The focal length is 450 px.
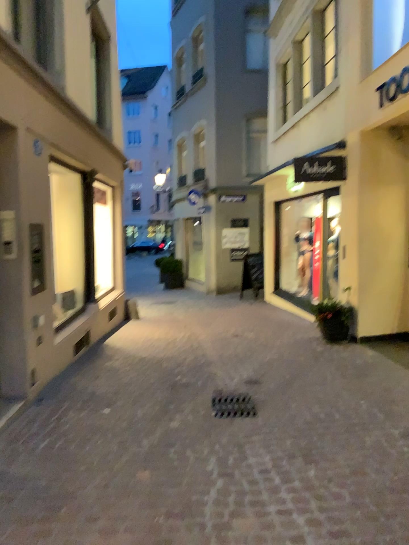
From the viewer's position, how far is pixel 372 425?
10.9ft

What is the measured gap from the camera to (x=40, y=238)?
4.40 meters

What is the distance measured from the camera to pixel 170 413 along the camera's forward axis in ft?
12.3

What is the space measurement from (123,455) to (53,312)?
80.2 inches

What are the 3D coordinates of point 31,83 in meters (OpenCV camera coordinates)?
(-1.55, -1.66, 4.08)

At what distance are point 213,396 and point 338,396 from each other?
1123 millimetres

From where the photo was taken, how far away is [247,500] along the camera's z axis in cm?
240

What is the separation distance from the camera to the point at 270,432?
339 centimetres

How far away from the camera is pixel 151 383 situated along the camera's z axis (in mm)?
4461

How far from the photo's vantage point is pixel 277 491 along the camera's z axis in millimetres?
2482

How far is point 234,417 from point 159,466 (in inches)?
40.9

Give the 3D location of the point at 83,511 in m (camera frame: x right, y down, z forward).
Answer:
(-0.61, 1.25, 2.31)

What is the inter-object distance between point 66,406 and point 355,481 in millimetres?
2400

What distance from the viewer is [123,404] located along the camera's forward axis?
3898mm

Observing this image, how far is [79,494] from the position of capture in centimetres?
247

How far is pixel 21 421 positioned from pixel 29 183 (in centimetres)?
207

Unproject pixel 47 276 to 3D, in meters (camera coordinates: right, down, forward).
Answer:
(-1.55, 0.10, 4.46)
